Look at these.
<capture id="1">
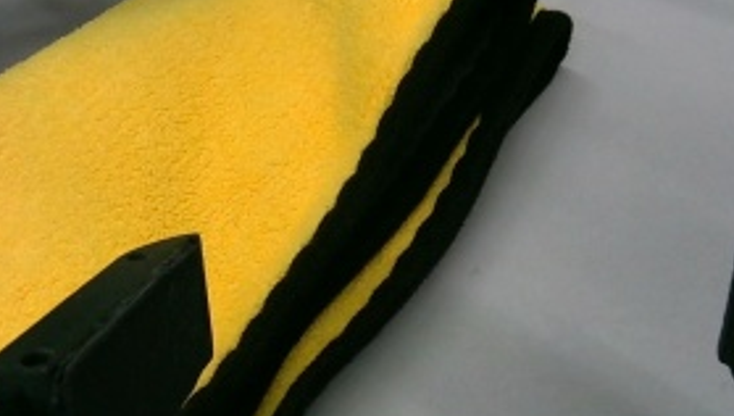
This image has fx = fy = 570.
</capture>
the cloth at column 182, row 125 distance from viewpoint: 0.17 m
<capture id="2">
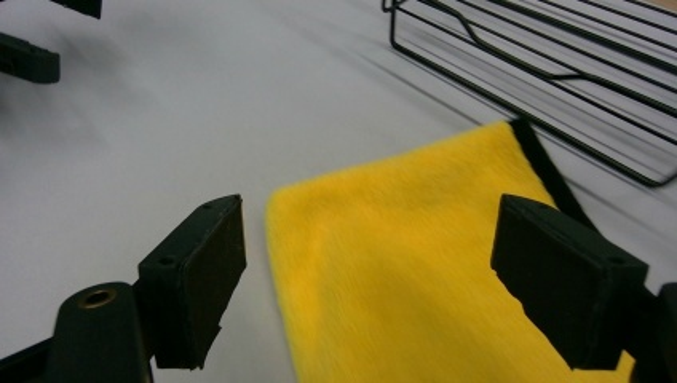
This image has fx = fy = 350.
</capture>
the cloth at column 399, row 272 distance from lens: 0.17 m
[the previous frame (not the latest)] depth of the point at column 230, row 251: 0.14 m
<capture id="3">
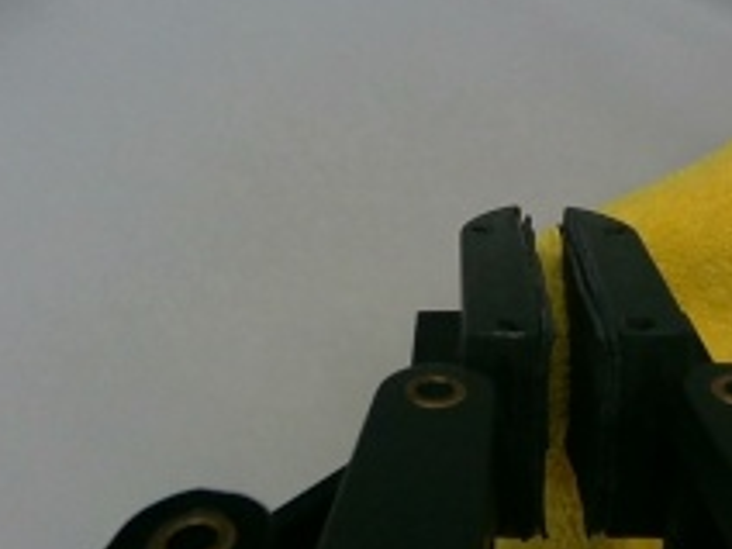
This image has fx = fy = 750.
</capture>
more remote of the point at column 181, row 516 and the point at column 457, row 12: The point at column 457, row 12
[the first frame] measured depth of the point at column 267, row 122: 0.16 m
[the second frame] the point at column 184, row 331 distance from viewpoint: 0.07 m
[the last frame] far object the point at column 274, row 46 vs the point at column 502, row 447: The point at column 274, row 46
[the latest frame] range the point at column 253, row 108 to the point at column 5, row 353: 0.10 m
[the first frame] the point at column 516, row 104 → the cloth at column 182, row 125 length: 0.10 m
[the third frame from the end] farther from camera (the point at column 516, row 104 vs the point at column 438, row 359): The point at column 516, row 104
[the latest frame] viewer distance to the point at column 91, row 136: 0.25 m
